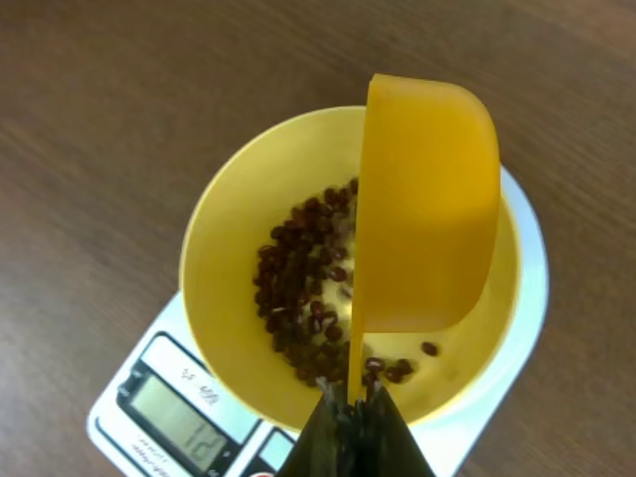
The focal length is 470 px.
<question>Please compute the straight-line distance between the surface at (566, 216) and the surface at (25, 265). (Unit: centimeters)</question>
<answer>Roughly 30.7cm.</answer>
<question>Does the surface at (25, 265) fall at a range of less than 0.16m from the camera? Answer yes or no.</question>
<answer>no</answer>
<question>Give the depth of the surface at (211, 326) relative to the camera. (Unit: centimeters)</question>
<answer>Estimated at 17.4cm.</answer>
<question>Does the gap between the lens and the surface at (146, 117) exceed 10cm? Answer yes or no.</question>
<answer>yes</answer>
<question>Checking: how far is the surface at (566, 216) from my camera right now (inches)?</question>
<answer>About 9.3in from the camera.</answer>
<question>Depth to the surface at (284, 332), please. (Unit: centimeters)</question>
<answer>Looks like 19.8cm.</answer>
